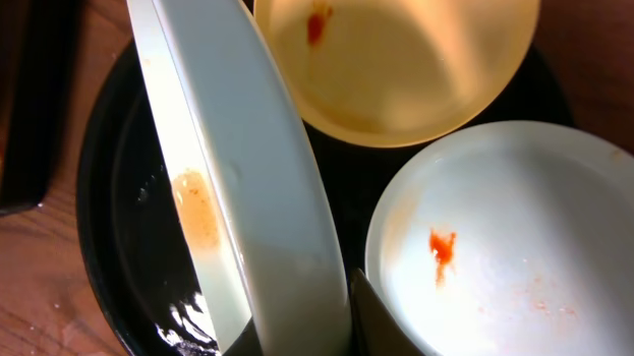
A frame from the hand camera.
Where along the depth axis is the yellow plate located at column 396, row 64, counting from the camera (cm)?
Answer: 24.2 cm.
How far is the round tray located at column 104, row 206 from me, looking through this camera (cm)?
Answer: 25.3 cm.
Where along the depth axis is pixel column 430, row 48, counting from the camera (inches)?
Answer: 9.4 in.
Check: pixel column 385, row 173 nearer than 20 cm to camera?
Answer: No.
